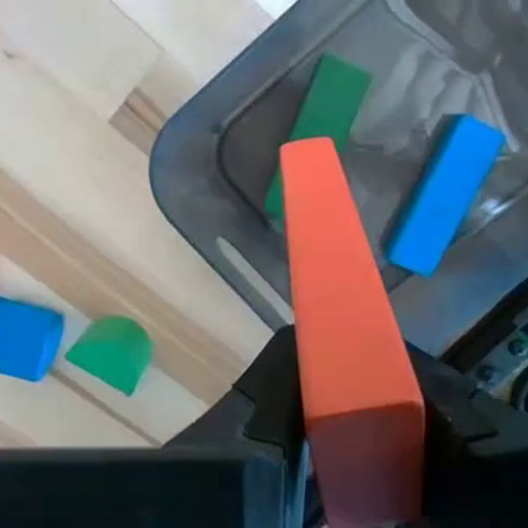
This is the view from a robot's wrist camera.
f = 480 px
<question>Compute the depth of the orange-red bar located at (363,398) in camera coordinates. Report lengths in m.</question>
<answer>0.068 metres</answer>
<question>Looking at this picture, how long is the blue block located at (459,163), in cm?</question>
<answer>7.5 centimetres</answer>
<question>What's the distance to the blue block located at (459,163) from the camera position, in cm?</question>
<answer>22.0 centimetres</answer>
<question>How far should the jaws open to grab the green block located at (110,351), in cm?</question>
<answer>3.5 centimetres</answer>
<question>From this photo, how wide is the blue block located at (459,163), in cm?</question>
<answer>2.7 centimetres</answer>
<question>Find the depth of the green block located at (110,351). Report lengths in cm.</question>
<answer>23.2 centimetres</answer>
